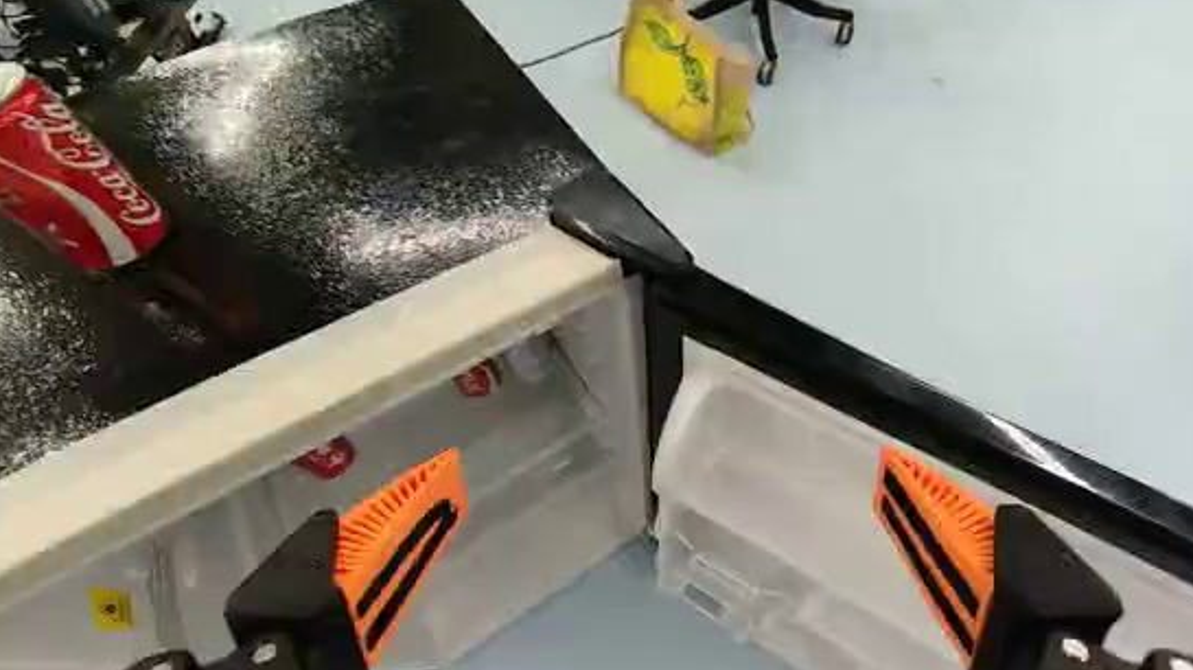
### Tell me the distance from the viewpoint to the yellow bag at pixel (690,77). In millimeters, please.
~1472 mm

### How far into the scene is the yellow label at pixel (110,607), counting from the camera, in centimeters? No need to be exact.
~34 cm

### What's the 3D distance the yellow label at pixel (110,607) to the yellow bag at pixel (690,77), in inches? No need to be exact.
~60 in

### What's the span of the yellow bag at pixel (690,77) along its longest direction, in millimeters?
~498 mm

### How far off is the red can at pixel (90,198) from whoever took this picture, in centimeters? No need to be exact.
~27 cm

